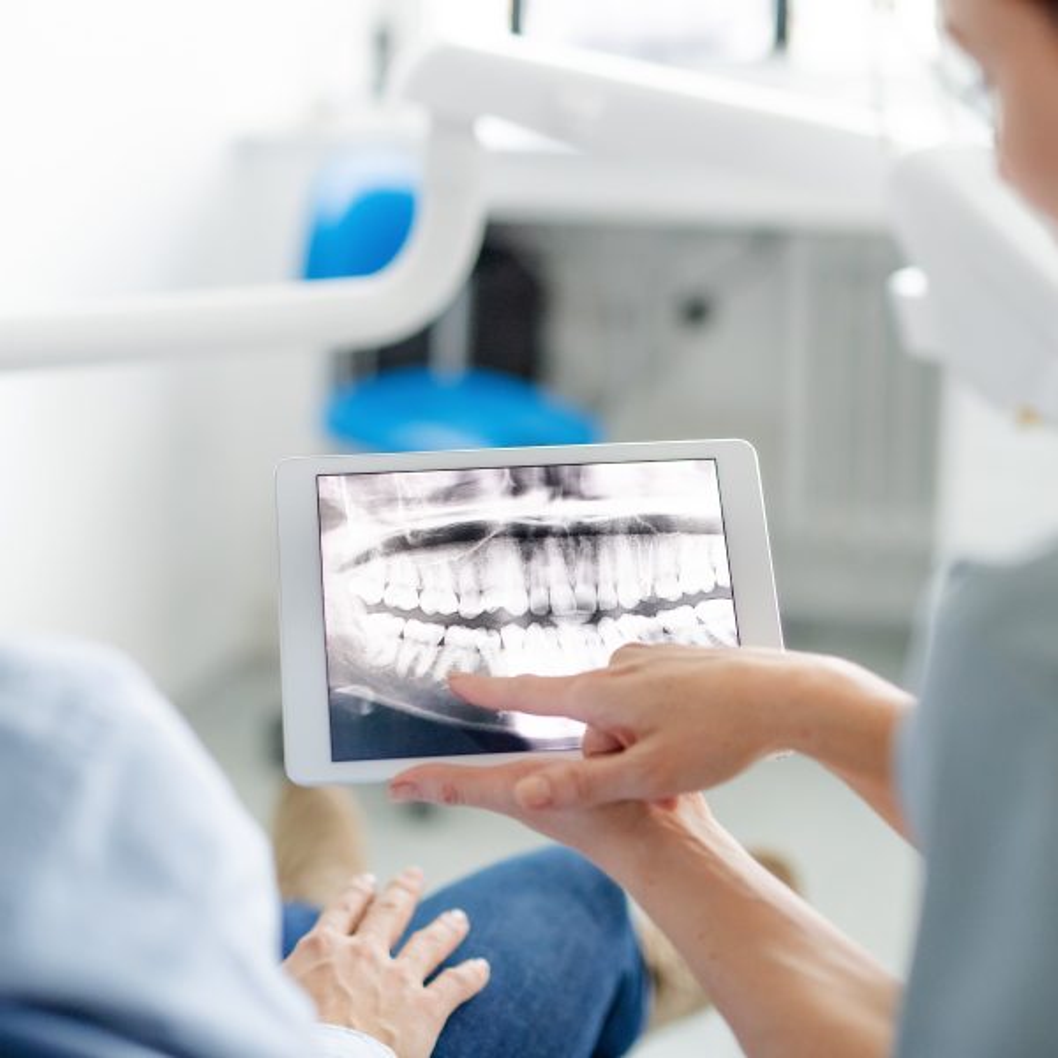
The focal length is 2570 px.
What size is the white tablet at (499, 586) along its longest edge? (Unit: m) Just the number. 0.24
